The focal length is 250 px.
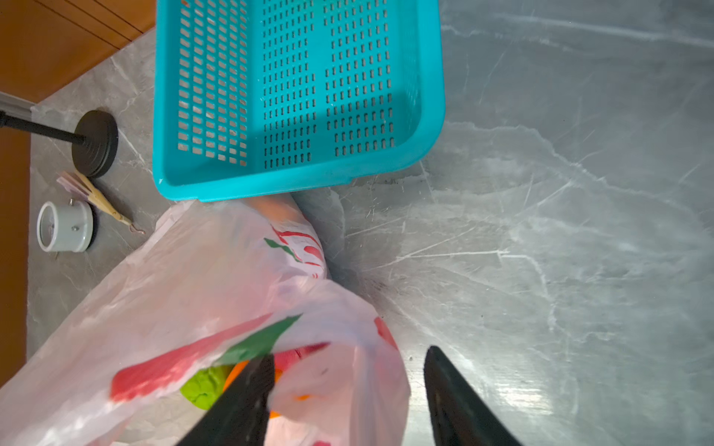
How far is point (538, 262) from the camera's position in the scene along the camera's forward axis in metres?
0.214

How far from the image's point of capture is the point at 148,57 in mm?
429

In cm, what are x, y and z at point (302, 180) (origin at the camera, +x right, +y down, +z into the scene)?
(-3.3, -2.4, 18.0)

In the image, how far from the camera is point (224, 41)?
303 mm

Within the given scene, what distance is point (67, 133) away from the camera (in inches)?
16.61

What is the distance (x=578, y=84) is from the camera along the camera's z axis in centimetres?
21.2

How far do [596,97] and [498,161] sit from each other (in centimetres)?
8.5

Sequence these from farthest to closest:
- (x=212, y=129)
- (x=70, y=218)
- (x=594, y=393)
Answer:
(x=70, y=218)
(x=212, y=129)
(x=594, y=393)

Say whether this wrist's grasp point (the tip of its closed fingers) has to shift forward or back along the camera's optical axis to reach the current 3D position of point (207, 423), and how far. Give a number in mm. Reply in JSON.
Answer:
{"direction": "back", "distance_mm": 33}

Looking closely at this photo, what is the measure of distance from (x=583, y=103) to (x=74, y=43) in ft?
2.612

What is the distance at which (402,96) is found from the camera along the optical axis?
26.0 cm

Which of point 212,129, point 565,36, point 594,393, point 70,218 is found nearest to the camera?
point 594,393

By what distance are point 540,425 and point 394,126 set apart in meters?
0.279

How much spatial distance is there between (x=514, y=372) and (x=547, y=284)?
0.077 meters

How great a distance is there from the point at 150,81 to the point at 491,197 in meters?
0.543

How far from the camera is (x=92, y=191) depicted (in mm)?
435

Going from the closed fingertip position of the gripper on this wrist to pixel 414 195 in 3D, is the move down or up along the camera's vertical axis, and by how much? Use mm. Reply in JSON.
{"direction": "up", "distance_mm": 70}

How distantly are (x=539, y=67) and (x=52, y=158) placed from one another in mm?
848

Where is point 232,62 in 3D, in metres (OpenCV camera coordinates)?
(-0.144, -0.179, 0.311)

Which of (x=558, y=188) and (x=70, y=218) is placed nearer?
(x=558, y=188)

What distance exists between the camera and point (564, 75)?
216mm

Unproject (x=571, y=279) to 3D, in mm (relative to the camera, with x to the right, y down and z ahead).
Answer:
(183, 49, 205)

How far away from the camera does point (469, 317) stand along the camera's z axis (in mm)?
230

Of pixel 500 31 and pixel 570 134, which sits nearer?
pixel 570 134

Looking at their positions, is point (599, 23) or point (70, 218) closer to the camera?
point (599, 23)

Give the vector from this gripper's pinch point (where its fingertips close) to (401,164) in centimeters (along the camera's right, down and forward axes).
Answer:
(3.4, -8.1, 6.1)

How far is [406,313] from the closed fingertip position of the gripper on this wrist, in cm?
17.1
